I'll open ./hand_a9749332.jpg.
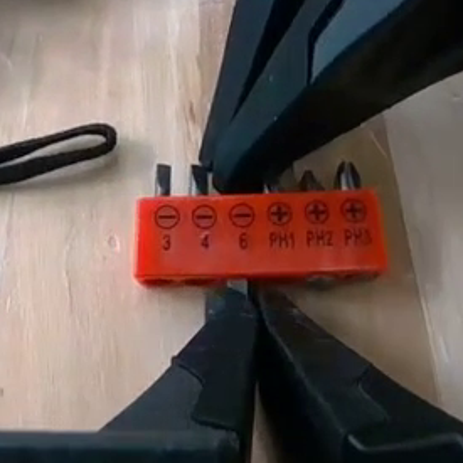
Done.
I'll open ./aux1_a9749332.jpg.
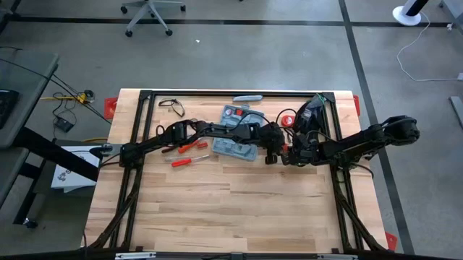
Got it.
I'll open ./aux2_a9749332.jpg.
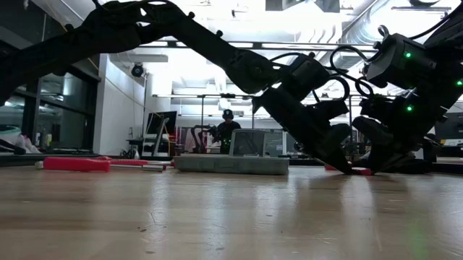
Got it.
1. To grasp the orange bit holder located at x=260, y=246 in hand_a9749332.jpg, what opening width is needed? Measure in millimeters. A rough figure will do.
roughly 18 mm
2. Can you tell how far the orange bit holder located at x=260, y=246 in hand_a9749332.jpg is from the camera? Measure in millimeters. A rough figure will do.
roughly 107 mm
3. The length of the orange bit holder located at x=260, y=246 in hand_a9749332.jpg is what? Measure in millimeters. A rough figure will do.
roughly 49 mm
